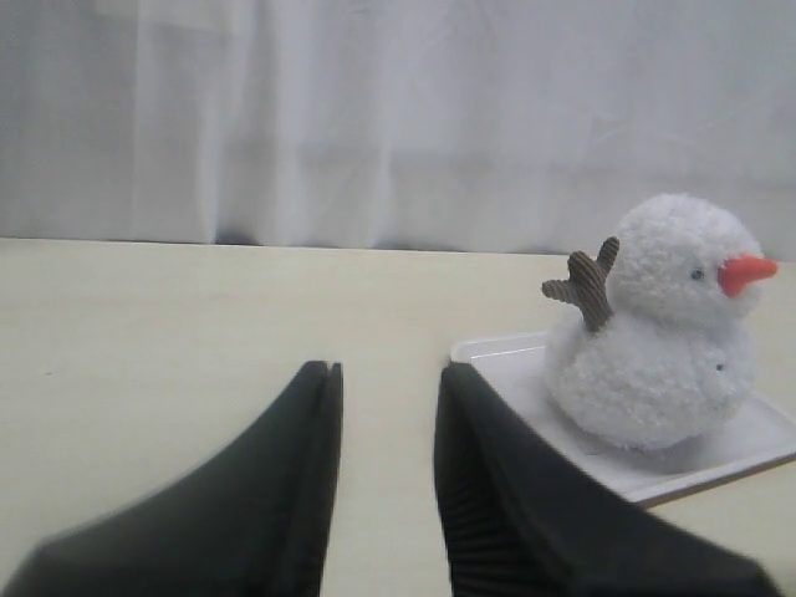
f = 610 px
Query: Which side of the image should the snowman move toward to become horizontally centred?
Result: Left.
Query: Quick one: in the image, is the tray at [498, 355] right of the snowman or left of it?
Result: Left.
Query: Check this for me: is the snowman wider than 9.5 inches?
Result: No.
